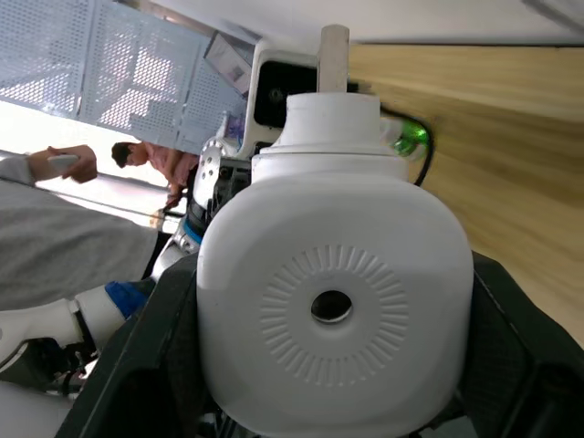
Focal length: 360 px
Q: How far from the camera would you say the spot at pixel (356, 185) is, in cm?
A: approx. 6.8 cm
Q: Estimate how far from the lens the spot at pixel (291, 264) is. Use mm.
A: approx. 70 mm
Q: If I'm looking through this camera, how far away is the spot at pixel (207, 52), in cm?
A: approx. 121.6 cm
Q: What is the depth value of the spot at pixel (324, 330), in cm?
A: approx. 7.3 cm
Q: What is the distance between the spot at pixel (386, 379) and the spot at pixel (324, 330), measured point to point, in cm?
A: approx. 1.6 cm
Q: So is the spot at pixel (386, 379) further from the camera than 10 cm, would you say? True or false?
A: false
